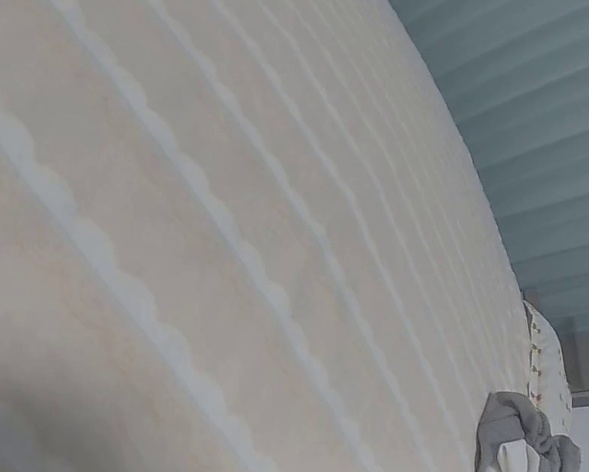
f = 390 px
Q: depth from camera for the surface at (210, 458)
A: 15.6 cm
Q: Measure the surface at (536, 313) to the surface at (416, 34), straight line.
A: 104.9 cm
Q: how much farther is the surface at (536, 313) compared to the surface at (483, 255)
A: 46.4 cm
Q: How far away from the viewer does the surface at (233, 96) sit?
A: 27.0 cm
Q: depth from camera for the surface at (305, 132)
A: 33.5 cm
Q: Give me the range from the camera to the surface at (416, 34).
A: 142.7 cm
Q: Report the depth value at the surface at (355, 160).
A: 39.9 cm
